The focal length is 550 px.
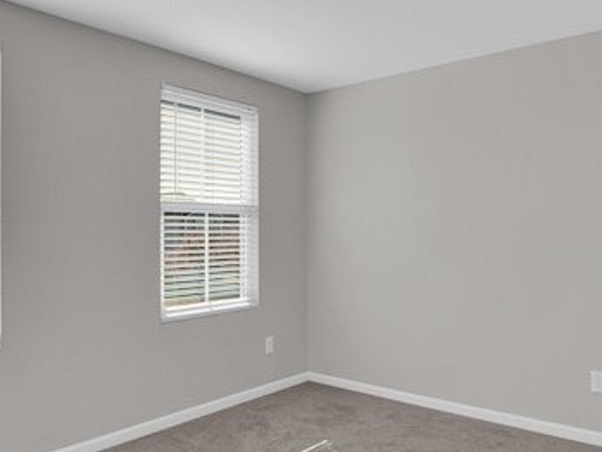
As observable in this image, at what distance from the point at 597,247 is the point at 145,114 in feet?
9.82

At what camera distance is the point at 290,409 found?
4.06 metres

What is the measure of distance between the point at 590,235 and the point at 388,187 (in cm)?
147

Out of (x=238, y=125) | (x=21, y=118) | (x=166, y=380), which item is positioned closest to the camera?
(x=21, y=118)

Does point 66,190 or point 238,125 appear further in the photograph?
point 238,125

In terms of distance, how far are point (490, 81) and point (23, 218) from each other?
317 centimetres

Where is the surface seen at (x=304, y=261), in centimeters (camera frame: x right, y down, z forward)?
(2, 32, 492)

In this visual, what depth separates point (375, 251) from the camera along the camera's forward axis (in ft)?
14.8

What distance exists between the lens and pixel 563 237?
3663 mm

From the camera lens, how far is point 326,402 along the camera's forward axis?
4236 millimetres

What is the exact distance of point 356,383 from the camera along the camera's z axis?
180 inches

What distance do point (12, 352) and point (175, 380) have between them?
117cm

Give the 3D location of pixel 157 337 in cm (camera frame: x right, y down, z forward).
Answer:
(-97, 75, 361)

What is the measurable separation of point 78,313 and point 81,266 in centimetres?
28

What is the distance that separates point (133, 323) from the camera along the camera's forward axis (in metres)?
3.46

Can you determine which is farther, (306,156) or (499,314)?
(306,156)

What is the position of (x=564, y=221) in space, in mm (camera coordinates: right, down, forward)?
(1695, -24, 3656)

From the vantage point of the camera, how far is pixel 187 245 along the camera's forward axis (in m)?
3.93

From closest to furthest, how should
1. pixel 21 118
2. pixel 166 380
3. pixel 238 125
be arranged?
pixel 21 118
pixel 166 380
pixel 238 125

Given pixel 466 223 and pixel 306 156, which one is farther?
pixel 306 156

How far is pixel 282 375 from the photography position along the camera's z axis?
4.64m

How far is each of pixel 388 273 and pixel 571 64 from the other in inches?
75.4

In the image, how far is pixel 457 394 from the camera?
13.3 ft
